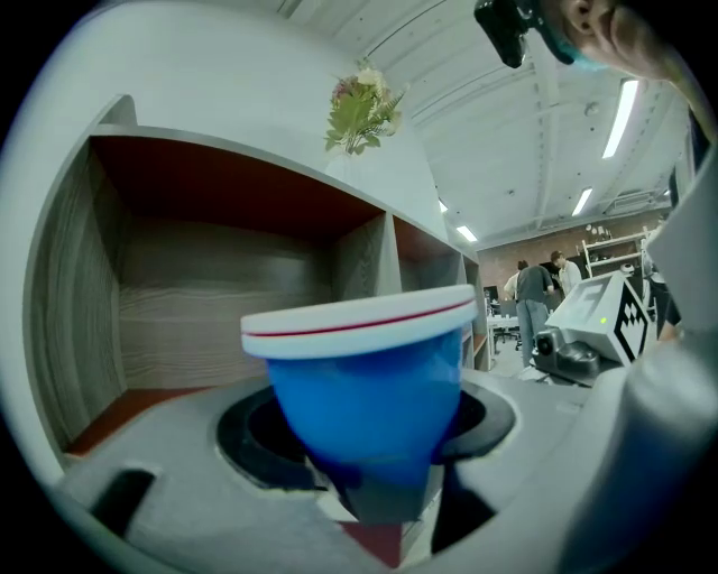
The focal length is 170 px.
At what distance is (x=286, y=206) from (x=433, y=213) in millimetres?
717

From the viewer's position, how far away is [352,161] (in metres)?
0.26

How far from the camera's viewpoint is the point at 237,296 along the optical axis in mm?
189

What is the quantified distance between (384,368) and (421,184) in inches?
32.66

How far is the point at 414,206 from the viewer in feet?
1.89

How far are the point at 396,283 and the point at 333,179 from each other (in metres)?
0.13

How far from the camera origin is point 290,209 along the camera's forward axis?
0.18 m

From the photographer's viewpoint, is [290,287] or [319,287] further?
[319,287]

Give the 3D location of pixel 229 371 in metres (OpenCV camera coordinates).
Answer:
(-0.166, 0.107, 0.164)

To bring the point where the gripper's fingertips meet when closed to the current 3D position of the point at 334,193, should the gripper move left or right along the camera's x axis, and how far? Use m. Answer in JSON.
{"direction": "left", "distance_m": 0.037}

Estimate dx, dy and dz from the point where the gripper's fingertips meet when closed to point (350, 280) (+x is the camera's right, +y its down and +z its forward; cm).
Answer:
(-2.7, -6.1, 14.6)

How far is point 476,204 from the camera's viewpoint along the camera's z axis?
2.76 m

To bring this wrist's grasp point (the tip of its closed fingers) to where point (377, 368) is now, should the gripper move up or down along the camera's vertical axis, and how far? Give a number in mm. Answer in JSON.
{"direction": "up", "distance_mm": 25}

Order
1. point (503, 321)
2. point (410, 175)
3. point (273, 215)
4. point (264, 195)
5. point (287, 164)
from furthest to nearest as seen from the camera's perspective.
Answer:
point (503, 321), point (410, 175), point (273, 215), point (264, 195), point (287, 164)

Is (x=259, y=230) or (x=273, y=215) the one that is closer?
(x=273, y=215)

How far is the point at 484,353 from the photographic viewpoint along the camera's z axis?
21.79 inches

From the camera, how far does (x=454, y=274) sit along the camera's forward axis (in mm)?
427

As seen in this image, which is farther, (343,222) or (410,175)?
(410,175)

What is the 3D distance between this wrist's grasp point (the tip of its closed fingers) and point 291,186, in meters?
0.17

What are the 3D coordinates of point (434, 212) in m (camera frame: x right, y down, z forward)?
(0.336, -0.346, 0.723)

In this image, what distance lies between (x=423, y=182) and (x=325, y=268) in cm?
71.0

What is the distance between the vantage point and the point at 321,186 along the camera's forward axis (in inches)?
5.87

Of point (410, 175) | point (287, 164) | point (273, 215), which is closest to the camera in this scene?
point (287, 164)

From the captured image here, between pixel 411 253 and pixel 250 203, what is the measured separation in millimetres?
341

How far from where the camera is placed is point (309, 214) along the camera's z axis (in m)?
0.20

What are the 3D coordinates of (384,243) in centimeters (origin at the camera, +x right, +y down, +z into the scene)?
(2.7, -5.3, 20.7)

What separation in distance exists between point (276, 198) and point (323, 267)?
0.481 ft
